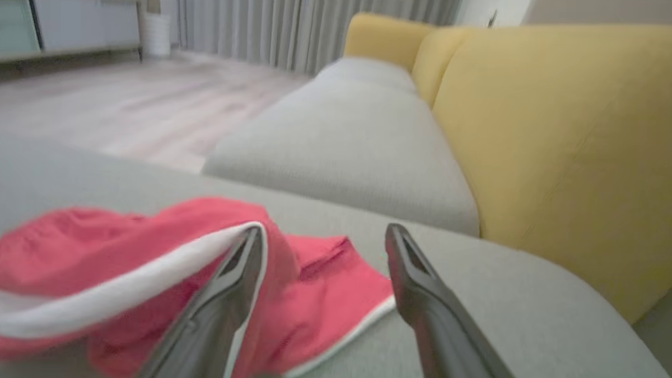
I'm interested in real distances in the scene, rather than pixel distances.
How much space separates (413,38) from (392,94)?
4.747 feet

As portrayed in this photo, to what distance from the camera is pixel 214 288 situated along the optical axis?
7.6 centimetres

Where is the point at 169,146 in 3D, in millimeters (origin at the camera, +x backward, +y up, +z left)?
(-1315, 185, 727)

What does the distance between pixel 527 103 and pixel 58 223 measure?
27.53 inches

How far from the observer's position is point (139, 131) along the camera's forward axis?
1397 millimetres

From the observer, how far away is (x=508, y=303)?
0.316m

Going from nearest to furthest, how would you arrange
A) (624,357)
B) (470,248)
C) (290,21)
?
1. (624,357)
2. (470,248)
3. (290,21)

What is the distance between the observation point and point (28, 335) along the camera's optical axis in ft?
0.396

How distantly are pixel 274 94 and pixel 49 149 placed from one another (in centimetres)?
212.5

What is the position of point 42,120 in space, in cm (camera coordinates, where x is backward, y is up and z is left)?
(-131.8, 31.7, 134.2)

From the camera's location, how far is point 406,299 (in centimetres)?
8.1

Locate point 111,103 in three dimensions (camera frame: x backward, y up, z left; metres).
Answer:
(-1.645, 0.473, 1.238)

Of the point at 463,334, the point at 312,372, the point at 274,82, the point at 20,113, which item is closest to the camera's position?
the point at 463,334

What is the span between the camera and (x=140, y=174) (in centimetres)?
39.0

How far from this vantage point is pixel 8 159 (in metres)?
0.358

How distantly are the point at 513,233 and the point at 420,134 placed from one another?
0.401 meters

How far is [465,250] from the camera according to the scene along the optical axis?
1.315ft

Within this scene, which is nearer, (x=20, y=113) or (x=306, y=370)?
(x=306, y=370)

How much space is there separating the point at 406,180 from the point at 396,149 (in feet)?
0.422

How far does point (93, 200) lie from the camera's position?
1.033 feet

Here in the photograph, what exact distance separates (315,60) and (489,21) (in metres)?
1.922

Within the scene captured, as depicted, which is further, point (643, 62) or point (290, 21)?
point (290, 21)
